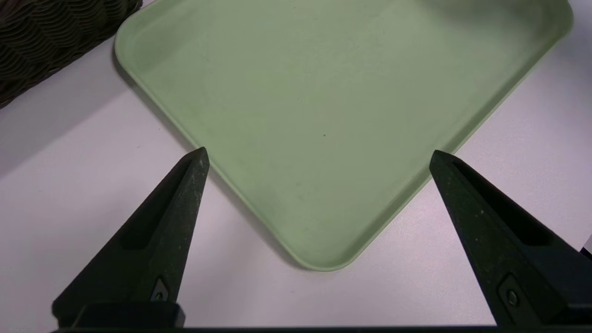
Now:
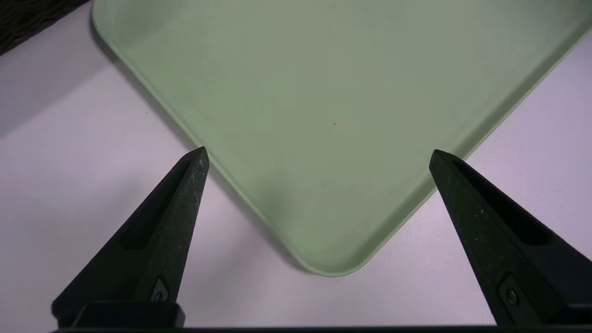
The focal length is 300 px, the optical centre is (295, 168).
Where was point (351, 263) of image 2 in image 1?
[342, 259]
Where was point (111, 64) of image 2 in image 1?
[129, 89]
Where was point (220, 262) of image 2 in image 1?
[222, 260]
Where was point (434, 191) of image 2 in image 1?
[418, 192]
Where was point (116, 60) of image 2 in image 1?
[134, 85]
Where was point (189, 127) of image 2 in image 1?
[195, 140]
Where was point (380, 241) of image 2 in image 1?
[368, 239]
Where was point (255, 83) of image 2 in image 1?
[252, 100]
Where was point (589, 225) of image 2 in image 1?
[569, 222]
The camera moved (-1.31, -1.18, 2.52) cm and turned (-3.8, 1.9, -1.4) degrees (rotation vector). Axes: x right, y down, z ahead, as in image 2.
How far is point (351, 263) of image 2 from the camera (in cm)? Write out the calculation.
In image 1: (342, 259)
Lens distortion: small
Corrected for the turn = (342, 259) rotated by (3.8, -1.9, 1.4) degrees = (329, 238)
Shift in y = 238 - 263 = -25 px
Pixels from centre = 238 - 168 = 70 px
Depth = (focal length * move down - pixels from centre * move ahead) / shift = (300 * (-1.18) - 70 * 2.52) / (-25) = (-354 - 176.4) / (-25) = -530.4 / (-25) = 21.2 cm
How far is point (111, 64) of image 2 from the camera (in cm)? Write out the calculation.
In image 1: (129, 89)
Lens distortion: small
Corrected for the turn = (129, 89) rotated by (3.8, -1.9, 1.4) degrees = (114, 61)
Shift in x = 114 - 111 = 3 px, too small to triangulate
Depth by eye: about 21.6 cm
